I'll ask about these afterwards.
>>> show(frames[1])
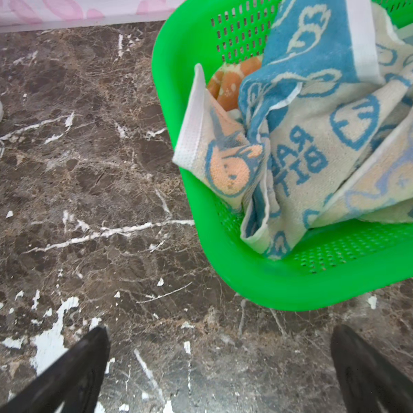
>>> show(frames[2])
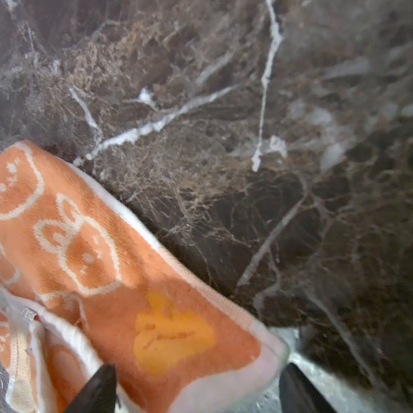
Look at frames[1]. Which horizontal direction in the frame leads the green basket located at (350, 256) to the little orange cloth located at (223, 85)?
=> left
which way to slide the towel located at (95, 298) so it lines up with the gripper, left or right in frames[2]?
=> right
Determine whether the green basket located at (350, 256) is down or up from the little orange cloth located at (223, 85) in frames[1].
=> down
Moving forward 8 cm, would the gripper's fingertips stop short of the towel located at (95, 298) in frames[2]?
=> no
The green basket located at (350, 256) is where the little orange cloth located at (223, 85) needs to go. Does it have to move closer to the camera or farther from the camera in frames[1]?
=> closer
